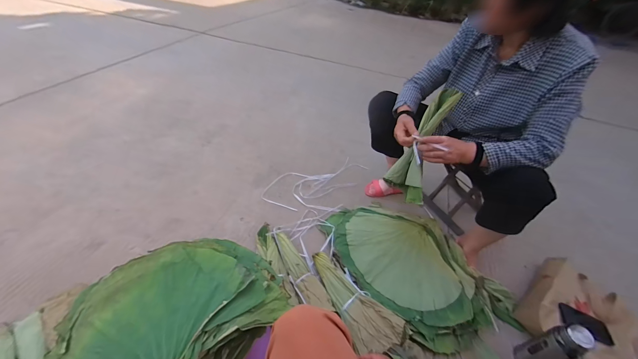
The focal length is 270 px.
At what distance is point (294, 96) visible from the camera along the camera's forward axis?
253.1cm

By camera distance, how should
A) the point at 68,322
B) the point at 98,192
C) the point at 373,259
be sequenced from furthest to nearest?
1. the point at 98,192
2. the point at 373,259
3. the point at 68,322

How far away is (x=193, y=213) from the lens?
122.8 centimetres

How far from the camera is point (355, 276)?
107.8 centimetres

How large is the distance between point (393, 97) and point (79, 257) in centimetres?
136.7

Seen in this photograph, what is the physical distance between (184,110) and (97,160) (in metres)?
0.669

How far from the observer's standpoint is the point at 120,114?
1.756 m

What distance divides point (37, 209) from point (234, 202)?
817mm

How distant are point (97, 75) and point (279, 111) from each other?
1.409 meters

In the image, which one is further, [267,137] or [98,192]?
[267,137]

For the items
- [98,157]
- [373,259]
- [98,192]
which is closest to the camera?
[373,259]

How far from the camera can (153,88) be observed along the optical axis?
2.118 m

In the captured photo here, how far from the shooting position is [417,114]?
3.482 ft

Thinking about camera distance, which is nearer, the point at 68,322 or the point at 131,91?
the point at 68,322

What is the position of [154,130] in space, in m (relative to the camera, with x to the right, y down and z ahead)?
(-1.031, -0.308, 1.705)

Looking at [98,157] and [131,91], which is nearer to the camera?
[98,157]

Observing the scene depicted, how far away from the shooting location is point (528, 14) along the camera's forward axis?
79.0 centimetres

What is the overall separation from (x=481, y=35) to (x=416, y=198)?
23.11 inches

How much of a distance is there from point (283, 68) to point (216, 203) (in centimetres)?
187.6

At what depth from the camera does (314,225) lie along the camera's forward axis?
1255 millimetres

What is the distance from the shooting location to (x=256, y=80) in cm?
267.7

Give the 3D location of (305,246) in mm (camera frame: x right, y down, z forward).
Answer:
(-58, 286, 1169)

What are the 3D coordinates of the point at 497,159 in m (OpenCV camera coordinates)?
(0.545, -0.062, 0.834)
